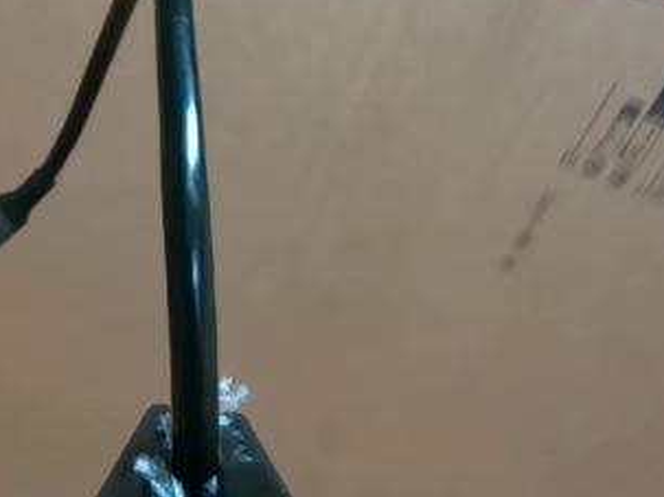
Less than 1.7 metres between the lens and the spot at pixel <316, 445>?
Yep.
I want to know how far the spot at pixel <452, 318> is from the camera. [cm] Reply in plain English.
Relative to the camera, the spot at pixel <452, 318> sits at a depth of 66.6 centimetres.
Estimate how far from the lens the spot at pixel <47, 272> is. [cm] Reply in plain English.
From where the picture was taken, the spot at pixel <47, 272> is about 58.9 centimetres away.
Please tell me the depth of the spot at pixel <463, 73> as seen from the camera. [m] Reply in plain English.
The spot at pixel <463, 73> has a depth from the camera of 0.564 metres.
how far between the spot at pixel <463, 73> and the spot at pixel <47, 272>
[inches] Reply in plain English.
The direct distance between the spot at pixel <463, 73> and the spot at pixel <47, 272> works out to 15.0 inches.
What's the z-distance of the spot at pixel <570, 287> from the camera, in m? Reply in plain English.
The camera sees the spot at pixel <570, 287> at a depth of 0.668 metres.
